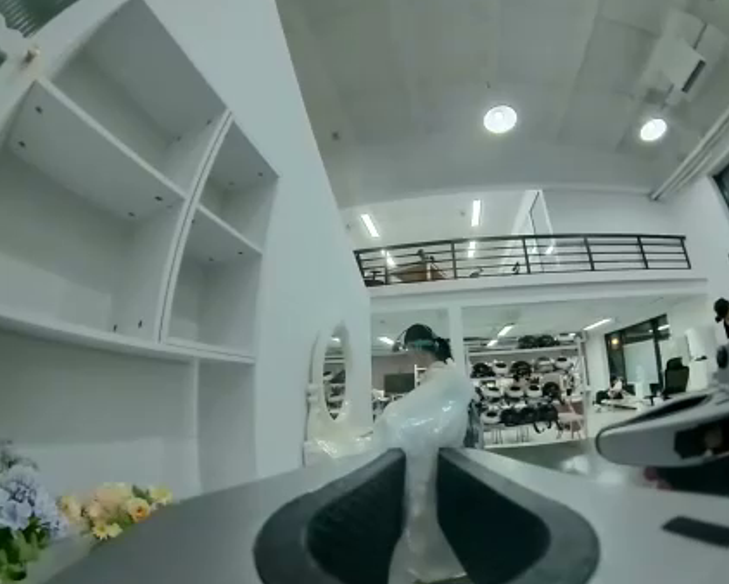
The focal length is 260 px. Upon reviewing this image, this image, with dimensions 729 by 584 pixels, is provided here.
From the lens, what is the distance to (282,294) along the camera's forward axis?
127.0 cm

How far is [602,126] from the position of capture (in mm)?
3324

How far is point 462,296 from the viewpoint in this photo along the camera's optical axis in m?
4.111

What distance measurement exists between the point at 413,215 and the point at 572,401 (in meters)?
4.957

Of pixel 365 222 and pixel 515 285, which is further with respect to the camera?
pixel 365 222

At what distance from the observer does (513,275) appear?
12.652 ft

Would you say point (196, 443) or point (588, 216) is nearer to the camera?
point (196, 443)

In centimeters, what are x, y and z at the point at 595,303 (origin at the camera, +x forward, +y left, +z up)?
(350.8, -407.8, -11.4)

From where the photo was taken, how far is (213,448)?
0.674 metres

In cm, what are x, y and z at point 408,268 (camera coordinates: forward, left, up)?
(472.8, -79.9, 43.8)

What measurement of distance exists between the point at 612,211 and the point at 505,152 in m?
2.538

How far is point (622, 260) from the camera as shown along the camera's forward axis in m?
3.357

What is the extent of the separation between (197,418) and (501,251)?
4.830 m

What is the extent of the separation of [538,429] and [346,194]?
569.5 cm

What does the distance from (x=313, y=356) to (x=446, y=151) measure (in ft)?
15.941

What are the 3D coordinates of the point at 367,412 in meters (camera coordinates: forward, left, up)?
(2.112, 0.003, -1.034)

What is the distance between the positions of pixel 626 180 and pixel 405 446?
676.3cm

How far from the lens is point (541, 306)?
3.834m

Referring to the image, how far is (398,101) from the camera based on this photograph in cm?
417.5

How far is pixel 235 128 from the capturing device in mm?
691

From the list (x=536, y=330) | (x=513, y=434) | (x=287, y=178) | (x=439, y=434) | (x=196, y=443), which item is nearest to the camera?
(x=439, y=434)

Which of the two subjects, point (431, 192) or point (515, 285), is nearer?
point (515, 285)

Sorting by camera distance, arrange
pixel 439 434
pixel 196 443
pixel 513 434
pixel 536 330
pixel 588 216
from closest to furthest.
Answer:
pixel 439 434 < pixel 196 443 < pixel 513 434 < pixel 588 216 < pixel 536 330
